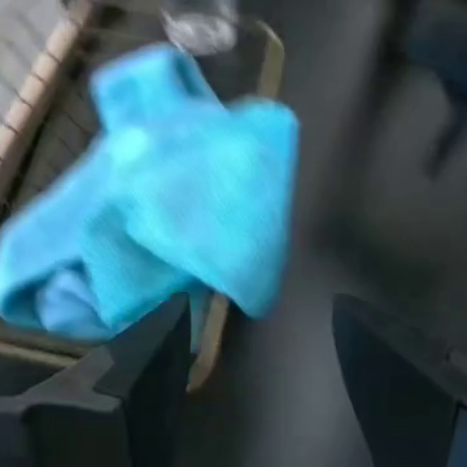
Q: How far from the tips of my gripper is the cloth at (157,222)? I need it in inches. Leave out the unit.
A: 7.3
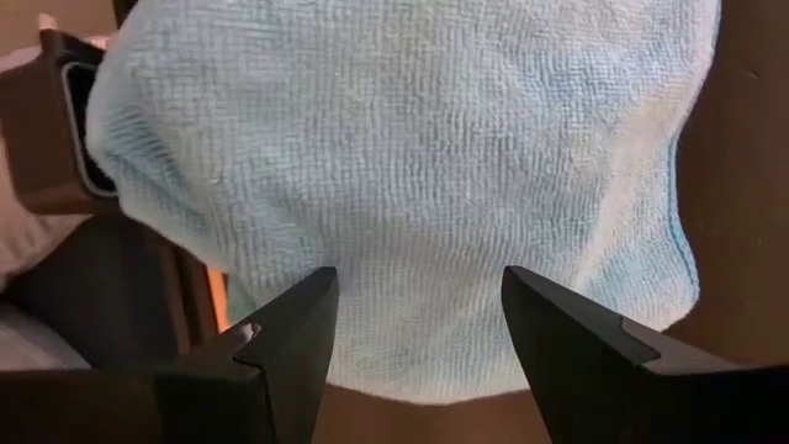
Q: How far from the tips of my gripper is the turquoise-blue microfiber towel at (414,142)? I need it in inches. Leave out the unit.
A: 1.6
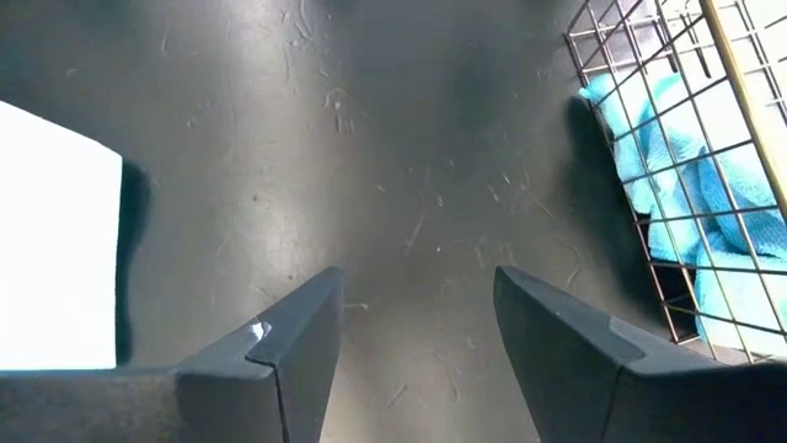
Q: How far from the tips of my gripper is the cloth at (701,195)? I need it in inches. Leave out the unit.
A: 8.5
